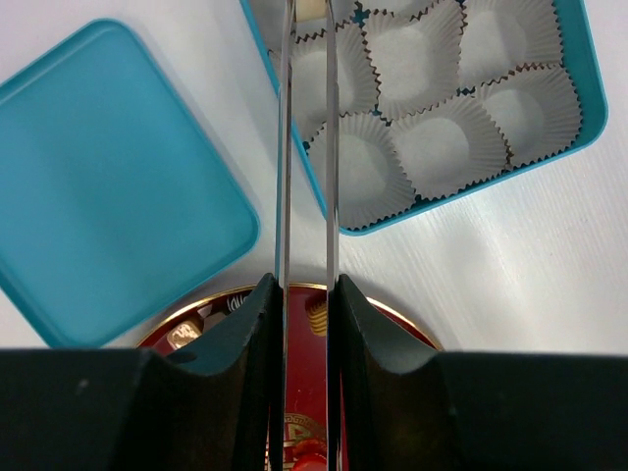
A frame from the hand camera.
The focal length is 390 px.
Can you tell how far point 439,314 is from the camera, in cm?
30.7 centimetres
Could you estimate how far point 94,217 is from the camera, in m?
0.283 metres
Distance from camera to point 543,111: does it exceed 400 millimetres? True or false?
false
